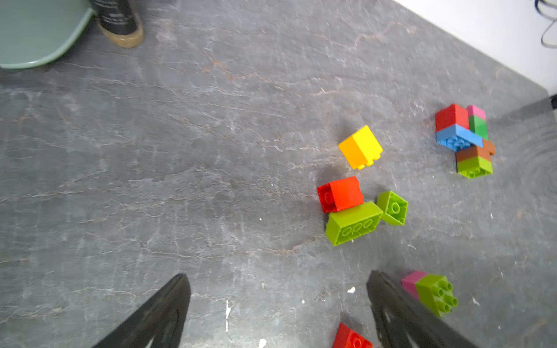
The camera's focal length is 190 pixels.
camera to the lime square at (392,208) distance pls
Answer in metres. 0.265 metres
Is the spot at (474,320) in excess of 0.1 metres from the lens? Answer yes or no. yes
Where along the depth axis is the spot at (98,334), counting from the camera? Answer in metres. 0.159 metres
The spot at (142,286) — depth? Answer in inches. 6.9 inches
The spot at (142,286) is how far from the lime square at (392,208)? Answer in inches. 11.7 inches
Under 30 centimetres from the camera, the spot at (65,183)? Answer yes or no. yes
